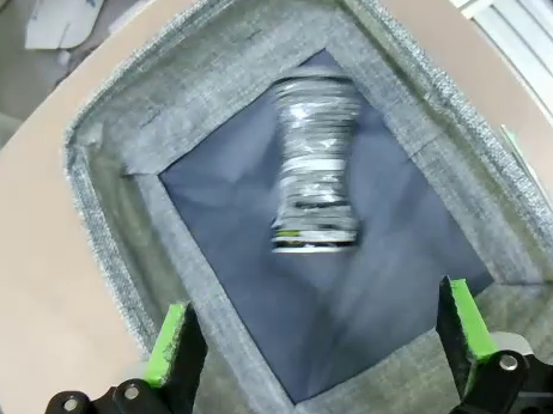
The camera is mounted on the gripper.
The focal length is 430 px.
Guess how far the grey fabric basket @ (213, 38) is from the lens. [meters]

Depth: 0.28 m.

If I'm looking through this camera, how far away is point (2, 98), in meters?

Estimated at 1.72 m.

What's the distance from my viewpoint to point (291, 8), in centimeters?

Estimated at 29 cm.

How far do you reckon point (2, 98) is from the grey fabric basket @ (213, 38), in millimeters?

I'd say 1937 mm.

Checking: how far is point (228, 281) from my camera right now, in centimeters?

31 cm, roughly.

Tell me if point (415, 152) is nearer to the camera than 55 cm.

Yes.

